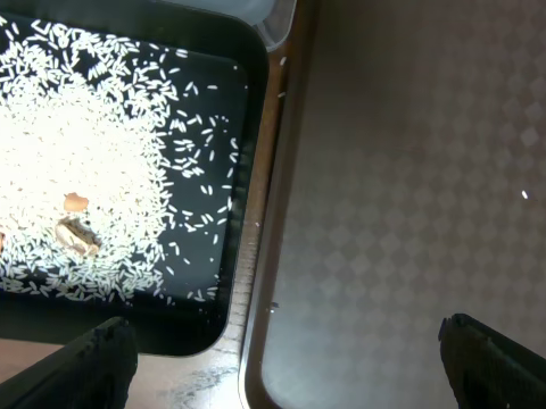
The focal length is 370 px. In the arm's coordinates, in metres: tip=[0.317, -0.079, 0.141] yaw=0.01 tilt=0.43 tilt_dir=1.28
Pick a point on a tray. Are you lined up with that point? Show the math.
Tray: at (178, 322)
Going straight down, the gripper lands at: (253, 246)
Error right in the picture ≈ -0.048 m
Error up in the picture ≈ -0.049 m
Picture right, in the arm's axes = (cos(yaw), sin(yaw)) = (cos(0.01), sin(0.01)) = (1.000, 0.010)
Picture up, in the arm's axes = (-sin(yaw), cos(yaw)) = (-0.010, 1.000)
Move = error right × picture right + error up × picture up = -0.048 × (1.000, 0.010) + (-0.049) × (-0.010, 1.000) = (-0.048, -0.049) m
Target = tip + move = (0.317, -0.079) + (-0.048, -0.049) = (0.269, -0.128) m
Distance to move = √((-0.048)² + (-0.049)²) = 0.069 m
Lined up (within 0.02 m)? 0.069 ≥ 0.02, so no
